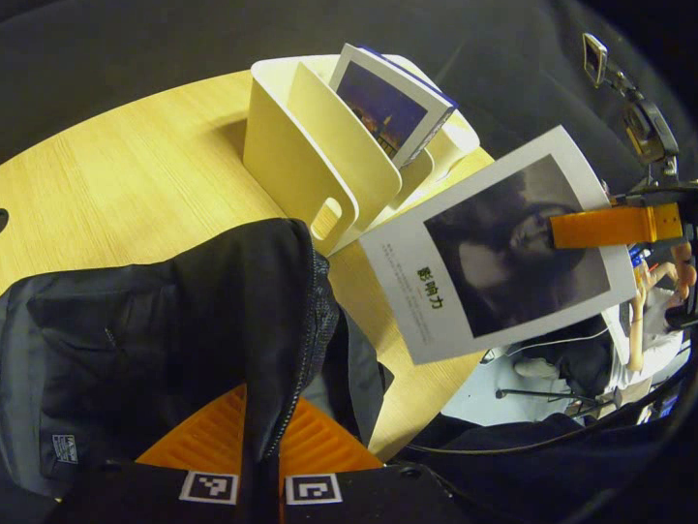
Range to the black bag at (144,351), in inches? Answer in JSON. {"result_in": 9.4}
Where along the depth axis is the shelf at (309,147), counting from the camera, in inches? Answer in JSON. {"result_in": 12.1}
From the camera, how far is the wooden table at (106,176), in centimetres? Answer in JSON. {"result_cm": 33.9}
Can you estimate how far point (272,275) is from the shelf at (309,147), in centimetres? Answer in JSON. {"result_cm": 22.8}
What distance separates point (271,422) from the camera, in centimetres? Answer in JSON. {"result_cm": 9.1}
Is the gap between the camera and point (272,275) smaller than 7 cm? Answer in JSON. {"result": false}
